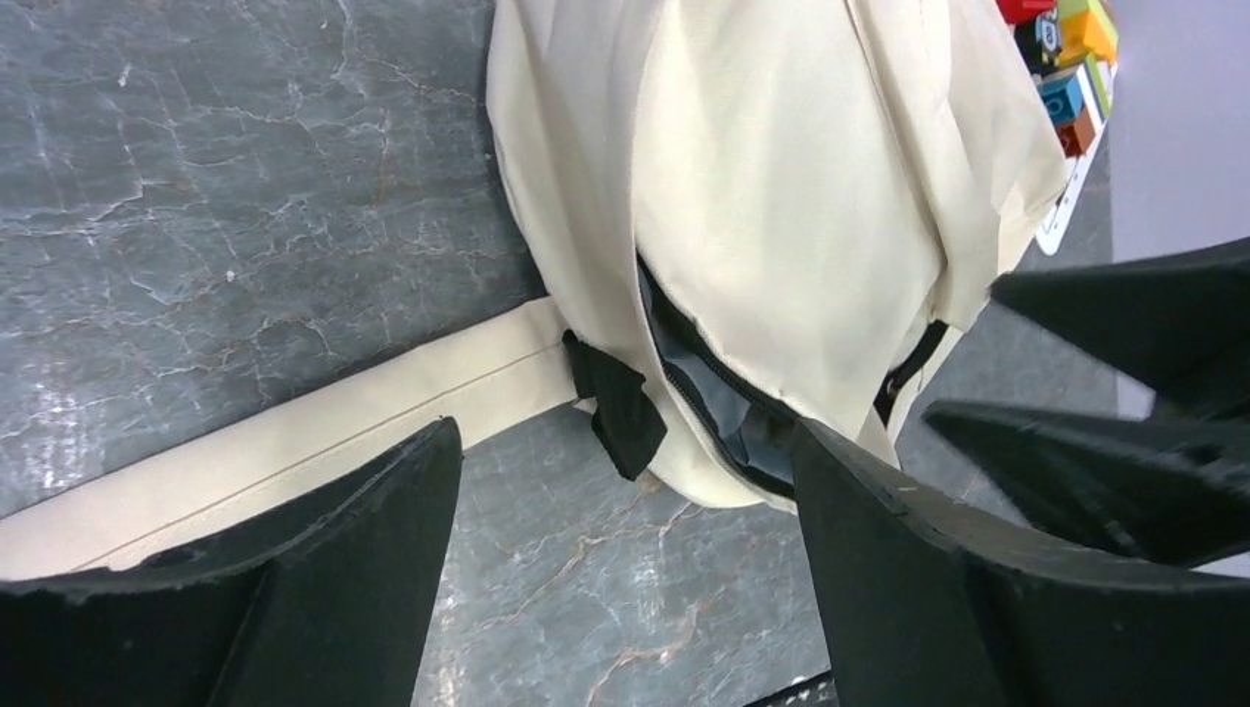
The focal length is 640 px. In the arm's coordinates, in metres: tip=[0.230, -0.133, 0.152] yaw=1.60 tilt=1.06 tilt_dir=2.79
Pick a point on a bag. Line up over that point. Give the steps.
Bag: at (783, 170)
Spot straight below the gripper: (440, 419)
Offset right in the image ≈ 0.123 m
Offset up in the image ≈ 0.106 m
Image right, in the arm's axes = (cos(yaw), sin(yaw)) = (cos(1.60), sin(1.60)) = (-0.029, 1.000)
Image up, in the arm's axes = (-sin(yaw), cos(yaw)) = (-1.000, -0.029)
Move = offset right × image right + offset up × image up = 0.123 × (-0.029, 1.000) + 0.106 × (-1.000, -0.029) = (-0.110, 0.120) m
Target = tip + move = (0.230, -0.133) + (-0.110, 0.120) = (0.120, -0.013) m
Distance to move = √((-0.110)² + 0.120²) = 0.163 m
Lined up to begin with (within 0.02 m)? 0.163 ≥ 0.02, so no
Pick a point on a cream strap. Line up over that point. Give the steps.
Cream strap: at (488, 376)
Spot straight below the gripper: (440, 419)
Offset right in the image ≈ 0.021 m
Offset up in the image ≈ 0.018 m
Image right, in the arm's axes = (cos(yaw), sin(yaw)) = (cos(1.60), sin(1.60)) = (-0.029, 1.000)
Image up, in the arm's axes = (-sin(yaw), cos(yaw)) = (-1.000, -0.029)
Move = offset right × image right + offset up × image up = 0.021 × (-0.029, 1.000) + 0.018 × (-1.000, -0.029) = (-0.019, 0.020) m
Target = tip + move = (0.230, -0.133) + (-0.019, 0.020) = (0.211, -0.113) m
Distance to move = √((-0.019)² + 0.020²) = 0.028 m
Lined up to begin with (within 0.02 m)? 0.028 ≥ 0.02, so no
